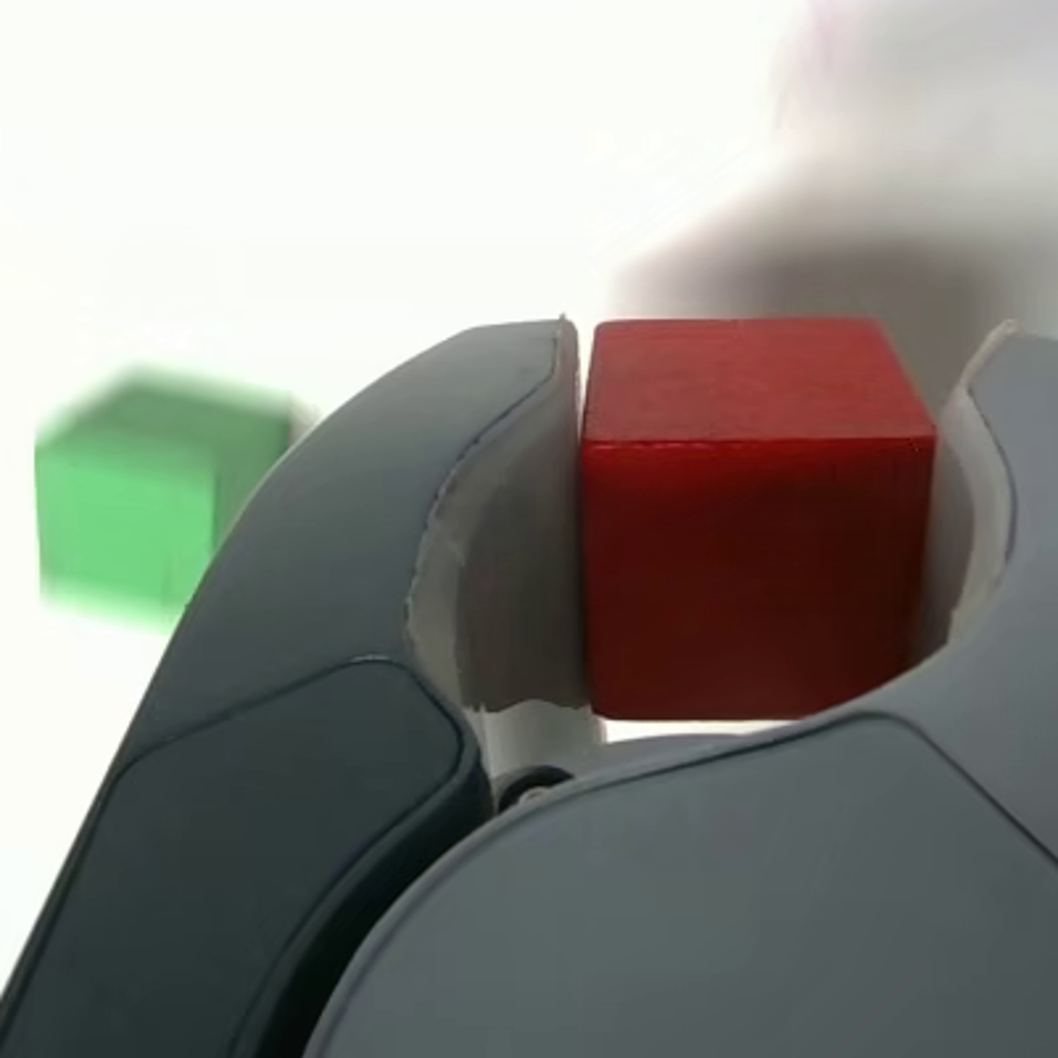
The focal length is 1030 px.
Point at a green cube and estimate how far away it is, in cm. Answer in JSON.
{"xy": [151, 470], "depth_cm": 20.9}
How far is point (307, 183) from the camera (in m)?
0.221
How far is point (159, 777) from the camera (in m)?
0.069
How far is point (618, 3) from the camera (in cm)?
19.9
